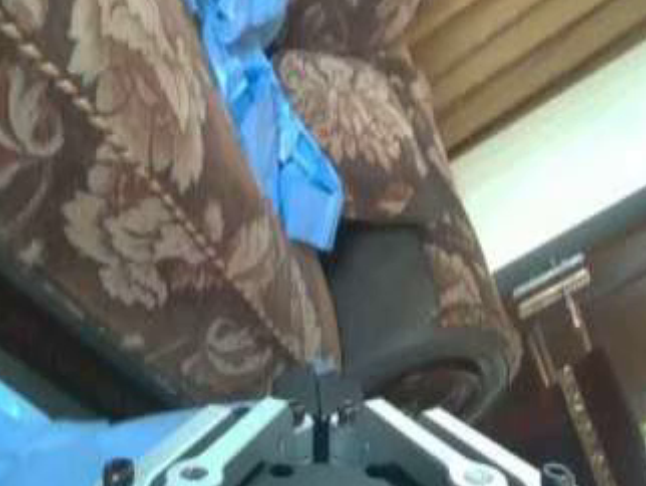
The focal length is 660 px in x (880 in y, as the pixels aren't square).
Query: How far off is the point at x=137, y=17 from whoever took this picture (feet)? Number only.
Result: 2.5
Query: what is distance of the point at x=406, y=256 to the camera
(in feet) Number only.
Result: 4.2
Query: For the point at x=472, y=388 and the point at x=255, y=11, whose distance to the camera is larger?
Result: point at x=472, y=388
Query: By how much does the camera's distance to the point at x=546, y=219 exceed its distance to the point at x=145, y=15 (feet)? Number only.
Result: 5.4
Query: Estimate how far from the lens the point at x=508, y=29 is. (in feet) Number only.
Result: 9.7
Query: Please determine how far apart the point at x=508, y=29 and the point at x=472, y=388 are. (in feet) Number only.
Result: 6.3
